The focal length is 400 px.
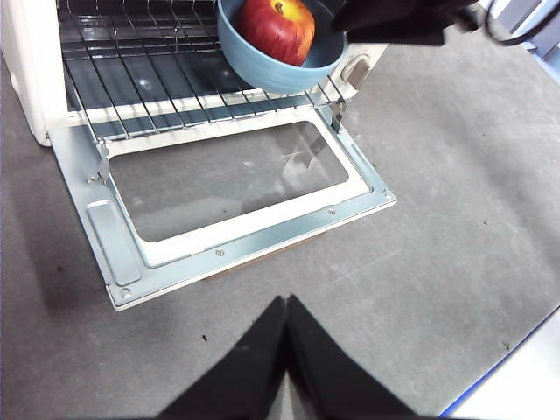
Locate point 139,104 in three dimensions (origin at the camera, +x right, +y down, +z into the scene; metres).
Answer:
(-0.130, -0.094, 0.354)

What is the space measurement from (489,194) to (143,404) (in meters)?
0.50

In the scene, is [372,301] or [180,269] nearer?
[180,269]

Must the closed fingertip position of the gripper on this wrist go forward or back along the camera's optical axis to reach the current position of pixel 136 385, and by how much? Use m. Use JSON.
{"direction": "forward", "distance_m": 0.165}

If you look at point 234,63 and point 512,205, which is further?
point 512,205

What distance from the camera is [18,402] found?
0.848ft

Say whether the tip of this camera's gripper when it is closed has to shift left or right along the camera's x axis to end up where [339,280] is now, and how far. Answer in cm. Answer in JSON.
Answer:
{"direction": "right", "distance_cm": 5.2}

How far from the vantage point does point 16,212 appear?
12.69 inches

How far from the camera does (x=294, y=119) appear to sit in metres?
0.44

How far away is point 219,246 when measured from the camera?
0.33 meters

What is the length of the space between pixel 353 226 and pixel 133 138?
0.24 metres

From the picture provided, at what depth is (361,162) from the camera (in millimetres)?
445

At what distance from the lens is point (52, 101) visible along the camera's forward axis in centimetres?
29.8

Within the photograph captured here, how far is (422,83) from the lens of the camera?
2.162 feet

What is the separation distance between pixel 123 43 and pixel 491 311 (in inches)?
19.43

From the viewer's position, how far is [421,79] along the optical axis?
665mm

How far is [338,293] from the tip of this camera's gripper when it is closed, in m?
0.28

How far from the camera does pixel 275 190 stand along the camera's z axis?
43.1 cm

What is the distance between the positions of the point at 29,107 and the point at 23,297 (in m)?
0.14

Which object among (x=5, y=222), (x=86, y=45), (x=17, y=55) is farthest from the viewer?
(x=86, y=45)

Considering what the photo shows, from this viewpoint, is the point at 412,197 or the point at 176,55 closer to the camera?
the point at 176,55

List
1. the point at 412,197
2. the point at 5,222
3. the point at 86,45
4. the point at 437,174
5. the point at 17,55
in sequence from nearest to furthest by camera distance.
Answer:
the point at 17,55, the point at 5,222, the point at 86,45, the point at 412,197, the point at 437,174

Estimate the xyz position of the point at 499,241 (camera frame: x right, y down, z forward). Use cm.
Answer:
(27.5, 4.1, 51.6)

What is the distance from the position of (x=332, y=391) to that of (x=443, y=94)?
682mm

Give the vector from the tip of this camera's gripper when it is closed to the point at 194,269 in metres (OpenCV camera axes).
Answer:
(-0.072, 0.015, 0.183)

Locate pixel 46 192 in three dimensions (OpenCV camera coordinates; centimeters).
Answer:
(-20.4, -1.6, 34.0)

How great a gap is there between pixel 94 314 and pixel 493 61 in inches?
33.21
